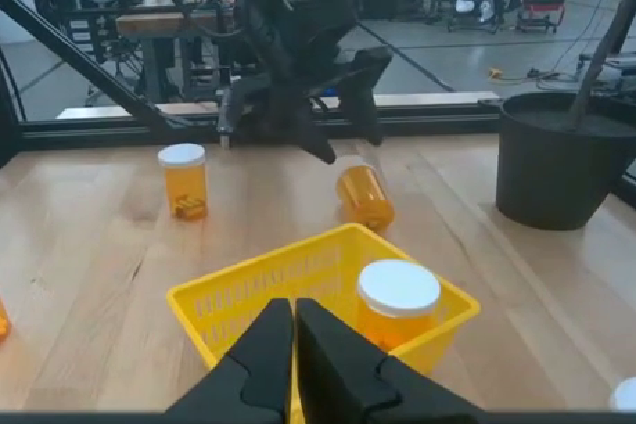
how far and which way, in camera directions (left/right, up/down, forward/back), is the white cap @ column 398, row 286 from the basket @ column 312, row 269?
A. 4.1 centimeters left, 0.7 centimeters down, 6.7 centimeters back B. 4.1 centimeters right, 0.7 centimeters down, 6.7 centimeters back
B. 4.1 centimeters right, 0.7 centimeters down, 6.7 centimeters back

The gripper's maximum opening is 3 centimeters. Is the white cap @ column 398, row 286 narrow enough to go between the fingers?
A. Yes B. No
B. No

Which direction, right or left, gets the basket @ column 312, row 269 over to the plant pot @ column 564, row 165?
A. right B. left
A. right

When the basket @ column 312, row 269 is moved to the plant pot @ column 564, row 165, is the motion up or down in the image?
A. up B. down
A. up

